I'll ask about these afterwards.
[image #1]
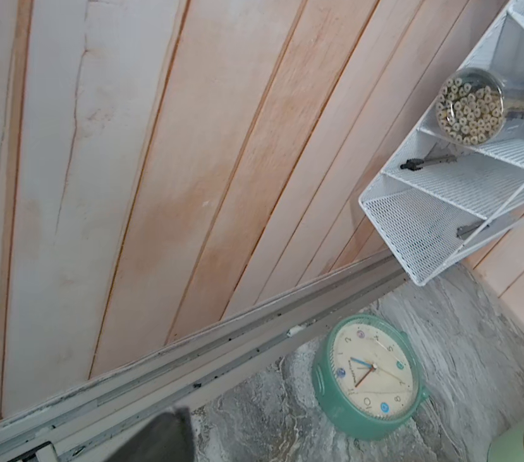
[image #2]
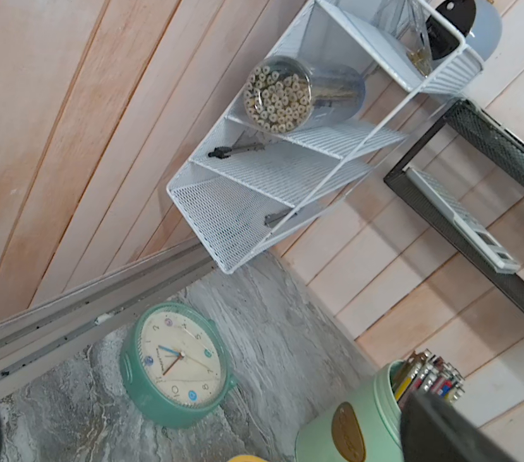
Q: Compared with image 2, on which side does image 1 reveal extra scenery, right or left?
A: left
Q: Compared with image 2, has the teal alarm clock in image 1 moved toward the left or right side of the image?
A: right
